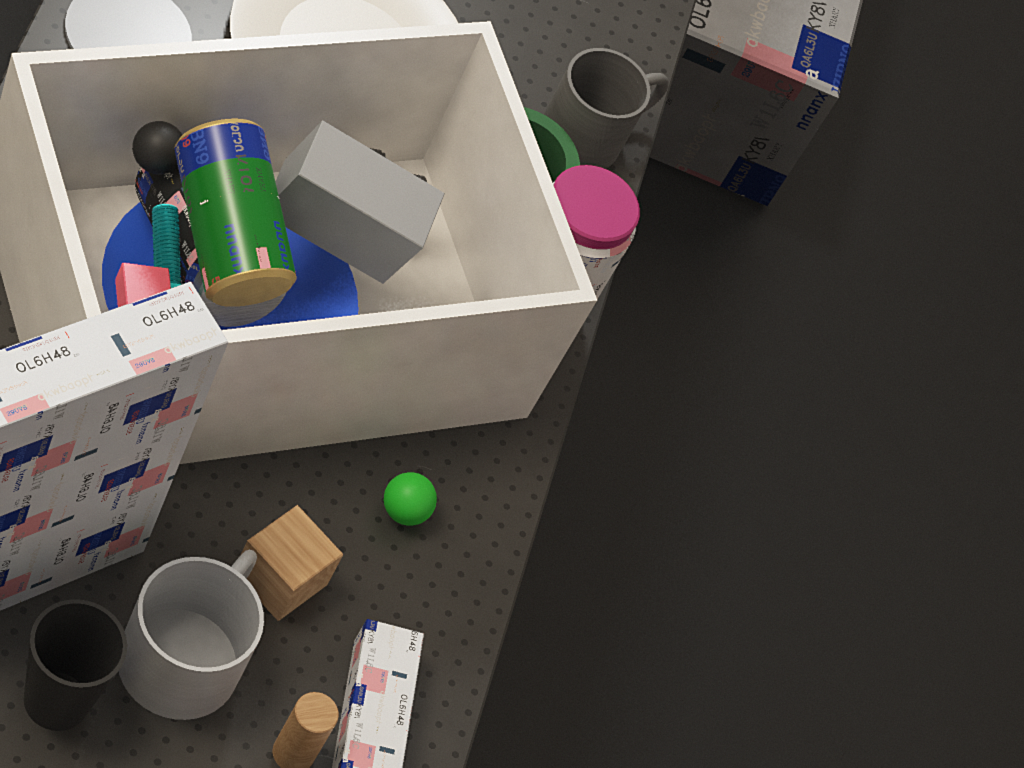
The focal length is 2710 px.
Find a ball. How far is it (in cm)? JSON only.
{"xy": [410, 498], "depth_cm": 201.6}
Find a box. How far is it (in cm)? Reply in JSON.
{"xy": [355, 202], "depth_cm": 198.5}
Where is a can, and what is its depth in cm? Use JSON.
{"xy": [235, 212], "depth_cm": 191.5}
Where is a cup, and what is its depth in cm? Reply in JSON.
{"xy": [72, 656], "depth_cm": 187.5}
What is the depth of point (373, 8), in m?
2.302
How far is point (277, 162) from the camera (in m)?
2.169
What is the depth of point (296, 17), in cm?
227.1
